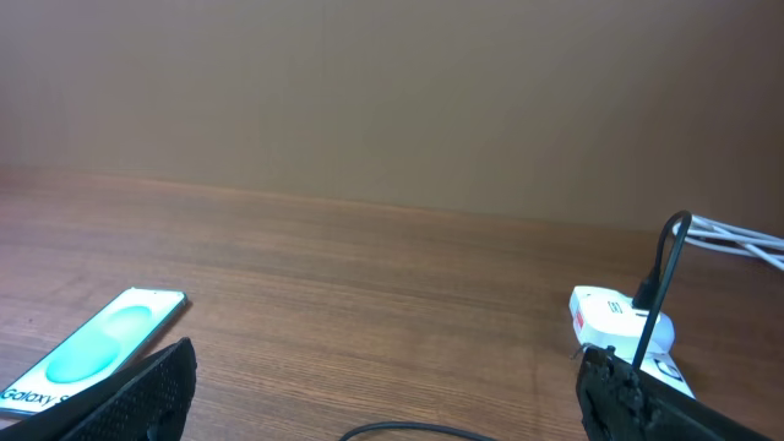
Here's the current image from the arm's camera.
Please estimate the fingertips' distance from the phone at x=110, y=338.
0.352 m
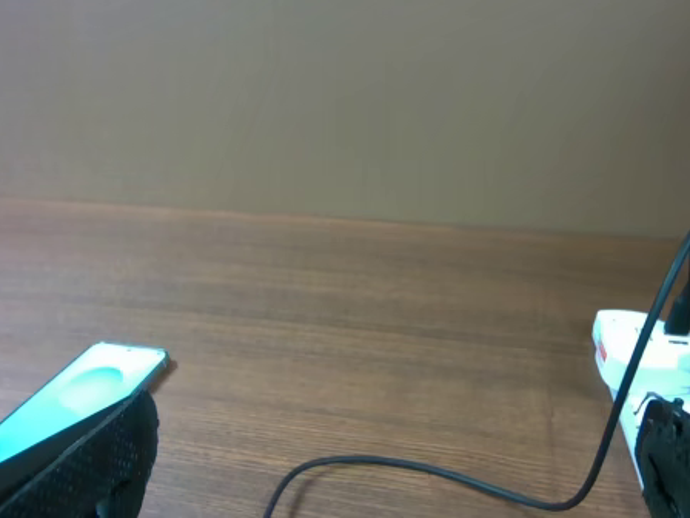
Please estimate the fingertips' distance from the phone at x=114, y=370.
0.350 m
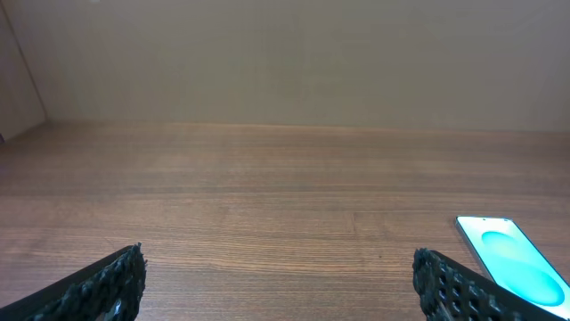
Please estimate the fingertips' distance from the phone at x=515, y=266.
0.329 m
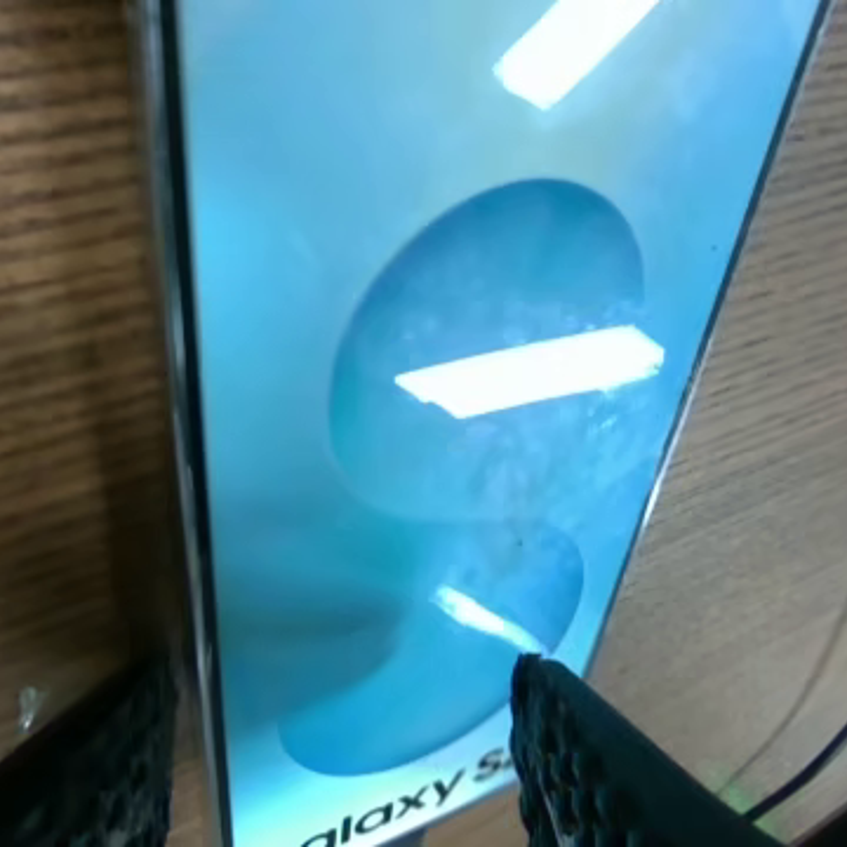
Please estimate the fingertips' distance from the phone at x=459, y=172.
0.063 m
